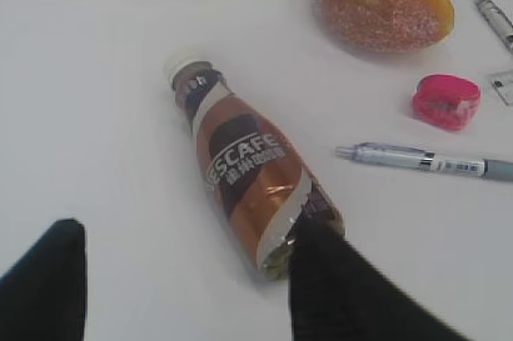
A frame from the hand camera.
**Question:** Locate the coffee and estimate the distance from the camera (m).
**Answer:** 245,170, 0.350m

